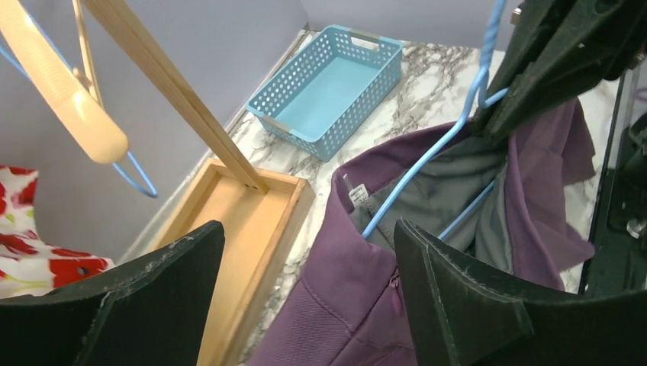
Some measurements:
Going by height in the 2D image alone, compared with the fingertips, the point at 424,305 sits lower.
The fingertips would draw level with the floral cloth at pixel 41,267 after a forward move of 0.061 metres.
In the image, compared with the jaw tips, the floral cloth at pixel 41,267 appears lower.
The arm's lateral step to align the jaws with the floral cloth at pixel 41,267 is 0.262 metres left.
